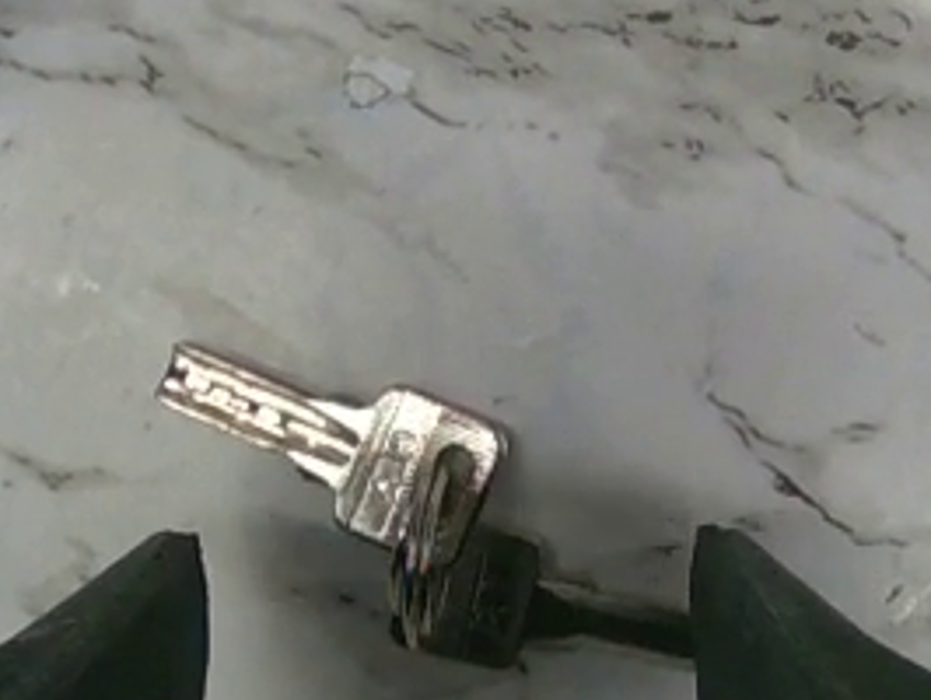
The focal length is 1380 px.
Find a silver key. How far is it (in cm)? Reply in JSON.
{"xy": [372, 449], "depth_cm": 16.1}
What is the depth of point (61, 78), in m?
0.154
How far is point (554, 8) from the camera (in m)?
0.147
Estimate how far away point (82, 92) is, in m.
0.154
